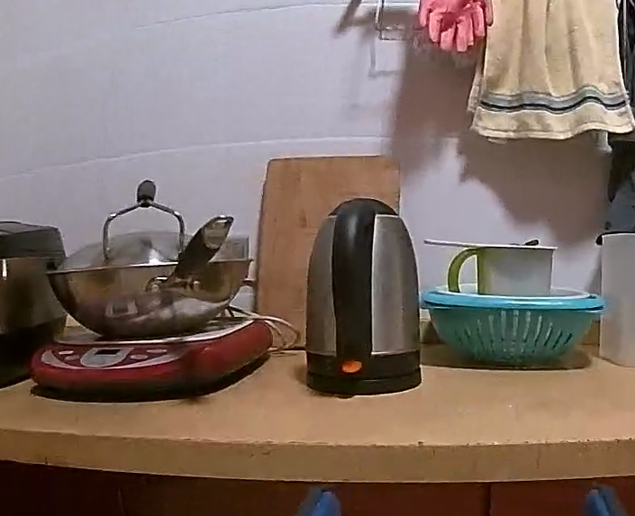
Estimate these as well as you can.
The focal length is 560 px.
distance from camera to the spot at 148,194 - 747 mm
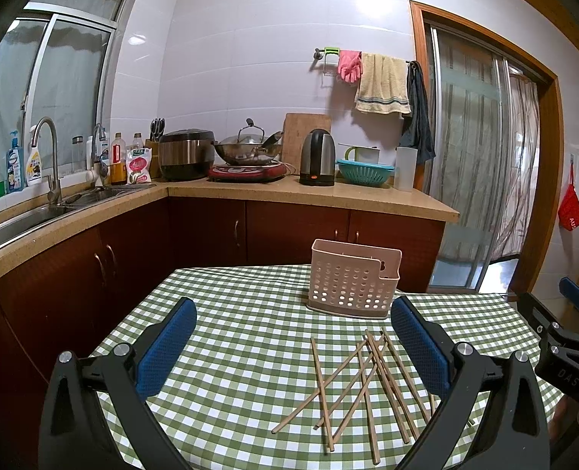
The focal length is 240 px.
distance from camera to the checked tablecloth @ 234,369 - 331 mm
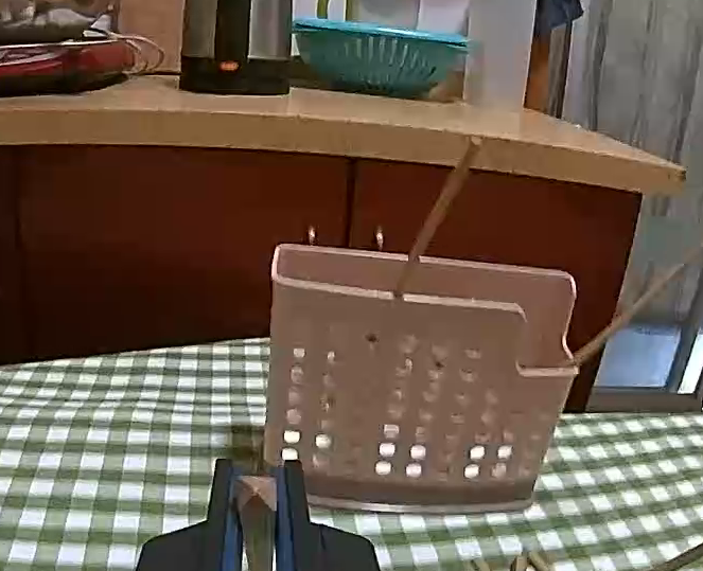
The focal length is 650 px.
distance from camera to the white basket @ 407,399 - 362 mm
